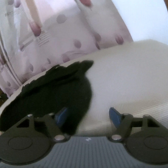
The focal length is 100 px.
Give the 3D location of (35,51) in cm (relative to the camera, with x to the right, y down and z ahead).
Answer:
(-43.2, -28.9, 74.6)

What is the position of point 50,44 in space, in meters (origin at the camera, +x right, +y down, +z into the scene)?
(-0.263, -0.310, 0.680)

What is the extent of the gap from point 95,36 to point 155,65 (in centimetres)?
45.3

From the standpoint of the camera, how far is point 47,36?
63.9 centimetres

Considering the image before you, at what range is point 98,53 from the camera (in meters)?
0.603

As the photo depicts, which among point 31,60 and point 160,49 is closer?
point 160,49

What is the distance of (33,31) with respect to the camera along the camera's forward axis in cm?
58.3

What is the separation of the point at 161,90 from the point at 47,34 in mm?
758

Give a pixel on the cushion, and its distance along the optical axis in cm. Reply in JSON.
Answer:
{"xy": [134, 80], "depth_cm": 23.6}

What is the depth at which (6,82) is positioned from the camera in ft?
3.296

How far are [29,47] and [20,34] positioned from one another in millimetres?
175

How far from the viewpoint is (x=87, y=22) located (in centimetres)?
53.7

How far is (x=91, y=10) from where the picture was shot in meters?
0.478

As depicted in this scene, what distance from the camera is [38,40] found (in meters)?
0.628

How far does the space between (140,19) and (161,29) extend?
0.613 ft

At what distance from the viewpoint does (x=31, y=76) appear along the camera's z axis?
90.4 centimetres

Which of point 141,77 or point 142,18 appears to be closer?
point 141,77

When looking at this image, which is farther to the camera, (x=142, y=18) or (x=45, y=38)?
(x=45, y=38)
